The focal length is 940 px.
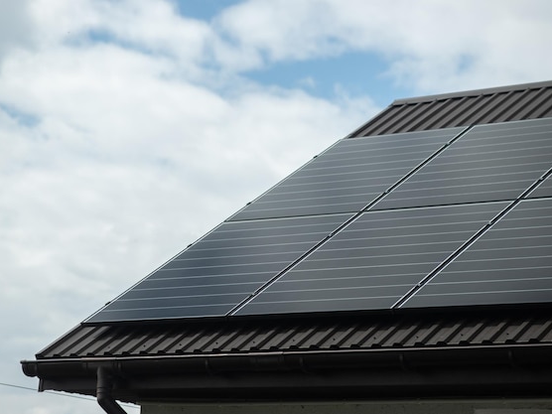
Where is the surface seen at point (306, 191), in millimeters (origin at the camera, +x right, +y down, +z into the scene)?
(430, -226, 13398)

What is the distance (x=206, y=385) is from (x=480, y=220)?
12.0ft

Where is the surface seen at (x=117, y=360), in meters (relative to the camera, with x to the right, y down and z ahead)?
(-1.73, 1.68, 10.29)

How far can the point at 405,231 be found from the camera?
444 inches

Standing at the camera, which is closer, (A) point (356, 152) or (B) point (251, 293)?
(B) point (251, 293)

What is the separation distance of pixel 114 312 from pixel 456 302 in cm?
427

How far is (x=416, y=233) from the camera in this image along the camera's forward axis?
11.1 metres

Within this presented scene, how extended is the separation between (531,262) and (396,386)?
191 cm

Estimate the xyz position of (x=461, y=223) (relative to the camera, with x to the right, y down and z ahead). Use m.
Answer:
(2.15, 0.20, 10.99)

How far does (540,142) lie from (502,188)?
1.70 m

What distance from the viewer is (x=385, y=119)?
16.9m

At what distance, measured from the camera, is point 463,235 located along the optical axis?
35.1 feet

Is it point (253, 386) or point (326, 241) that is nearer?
point (253, 386)

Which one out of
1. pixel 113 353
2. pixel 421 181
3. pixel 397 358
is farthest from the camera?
pixel 421 181

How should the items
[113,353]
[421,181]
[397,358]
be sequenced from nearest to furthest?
[397,358], [113,353], [421,181]

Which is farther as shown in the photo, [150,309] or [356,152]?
[356,152]

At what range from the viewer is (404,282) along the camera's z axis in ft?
33.1

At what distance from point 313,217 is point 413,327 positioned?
325 cm

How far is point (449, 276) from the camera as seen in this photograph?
9.84 meters

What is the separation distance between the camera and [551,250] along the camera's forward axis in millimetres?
9730

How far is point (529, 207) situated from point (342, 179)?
339 cm

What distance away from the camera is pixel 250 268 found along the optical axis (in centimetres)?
1157

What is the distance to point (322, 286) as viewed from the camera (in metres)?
10.5
